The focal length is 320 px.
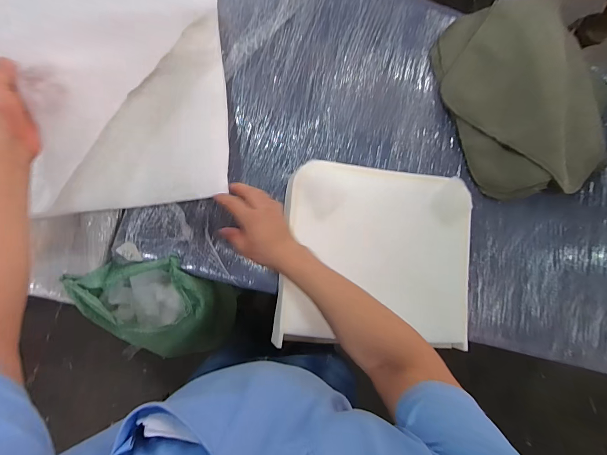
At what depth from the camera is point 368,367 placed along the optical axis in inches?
17.58

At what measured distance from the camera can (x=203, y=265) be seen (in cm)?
75.3

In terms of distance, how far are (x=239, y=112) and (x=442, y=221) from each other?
0.56m

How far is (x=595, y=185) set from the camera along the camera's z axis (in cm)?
95.1

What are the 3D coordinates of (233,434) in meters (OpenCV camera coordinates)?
(-0.060, 0.177, 0.275)

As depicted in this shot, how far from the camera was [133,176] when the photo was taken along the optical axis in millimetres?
625

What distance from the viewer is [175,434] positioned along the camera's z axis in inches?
10.23

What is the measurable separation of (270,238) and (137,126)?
0.36 m

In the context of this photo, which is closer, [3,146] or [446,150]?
[3,146]

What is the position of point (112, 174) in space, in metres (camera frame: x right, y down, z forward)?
(-0.364, -0.100, 0.615)

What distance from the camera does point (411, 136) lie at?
875 mm

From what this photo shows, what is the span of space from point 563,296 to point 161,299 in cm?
104.1

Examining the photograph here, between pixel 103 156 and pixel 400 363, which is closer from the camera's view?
pixel 400 363

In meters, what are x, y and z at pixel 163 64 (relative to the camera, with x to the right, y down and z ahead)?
(-0.271, -0.315, 0.627)

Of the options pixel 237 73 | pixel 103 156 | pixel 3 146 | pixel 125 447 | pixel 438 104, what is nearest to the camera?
pixel 125 447

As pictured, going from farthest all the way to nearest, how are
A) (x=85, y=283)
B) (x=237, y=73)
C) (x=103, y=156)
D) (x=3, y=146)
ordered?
(x=237, y=73) → (x=85, y=283) → (x=103, y=156) → (x=3, y=146)

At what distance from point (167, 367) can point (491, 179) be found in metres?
1.33

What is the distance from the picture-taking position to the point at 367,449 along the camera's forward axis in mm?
277

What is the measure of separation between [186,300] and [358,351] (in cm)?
45.0

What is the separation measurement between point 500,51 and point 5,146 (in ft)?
3.51

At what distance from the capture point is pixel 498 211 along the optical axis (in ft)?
2.92

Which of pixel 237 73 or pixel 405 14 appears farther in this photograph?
pixel 405 14

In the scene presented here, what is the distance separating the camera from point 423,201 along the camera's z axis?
79.6cm
